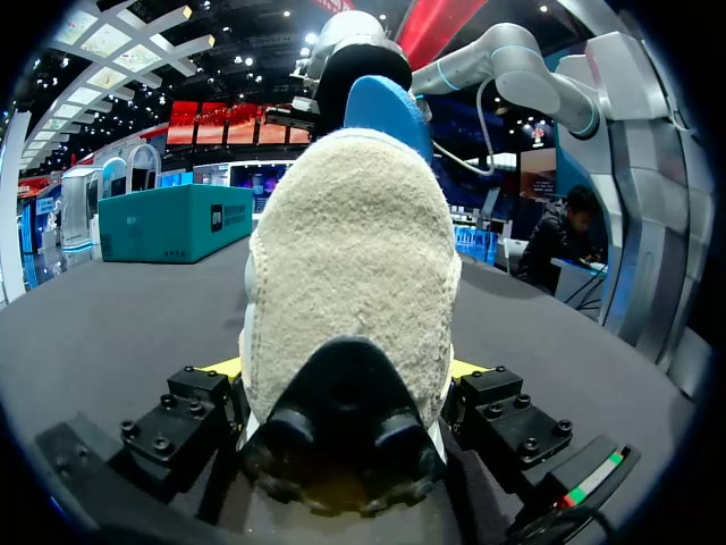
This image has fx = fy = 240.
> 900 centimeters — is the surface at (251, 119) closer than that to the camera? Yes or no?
Yes.
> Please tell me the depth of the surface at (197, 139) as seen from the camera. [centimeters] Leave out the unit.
409
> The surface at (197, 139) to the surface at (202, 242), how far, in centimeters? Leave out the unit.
590
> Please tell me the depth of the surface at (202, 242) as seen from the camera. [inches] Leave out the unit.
15
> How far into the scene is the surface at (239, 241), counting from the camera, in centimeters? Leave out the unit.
56
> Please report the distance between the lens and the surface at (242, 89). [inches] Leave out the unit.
154
